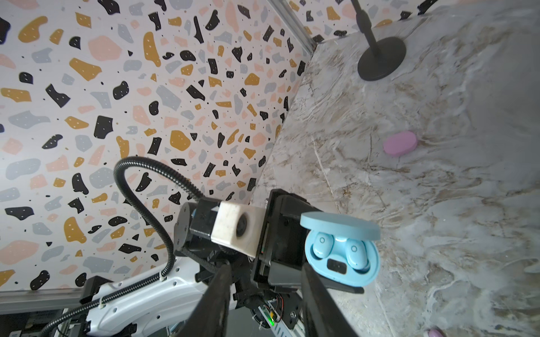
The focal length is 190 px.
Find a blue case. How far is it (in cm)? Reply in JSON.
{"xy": [344, 226], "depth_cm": 13.0}
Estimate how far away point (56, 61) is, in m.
0.42
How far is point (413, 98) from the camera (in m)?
0.43
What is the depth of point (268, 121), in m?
0.77
